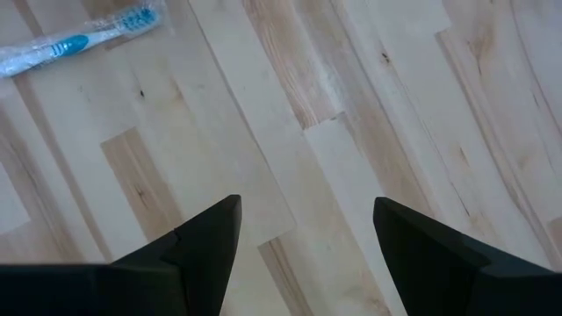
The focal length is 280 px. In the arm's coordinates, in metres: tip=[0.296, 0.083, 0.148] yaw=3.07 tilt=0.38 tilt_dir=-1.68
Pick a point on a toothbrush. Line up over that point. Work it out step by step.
Toothbrush: pixel (137, 21)
Going straight down, the gripper lands at: (290, 182)
Offset right in the picture ≈ -0.140 m
Offset up in the picture ≈ 0.146 m
Picture right, in the arm's axes = (cos(yaw), sin(yaw)) = (cos(3.07), sin(3.07)) = (-0.997, 0.072)
Picture up, in the arm's axes = (-sin(yaw), cos(yaw)) = (-0.072, -0.997)
Move = offset right · picture right + offset up · picture up = -0.140 · (-0.997, 0.072) + 0.146 · (-0.072, -0.997) = (0.129, -0.156) m
Target = tip + move = (0.296, 0.083) + (0.129, -0.156) = (0.425, -0.073) m
Length of the move = √(0.129² + (-0.156)²) = 0.202 m
Lined up before moving (within 0.02 m)? 0.202 ≥ 0.02, so no
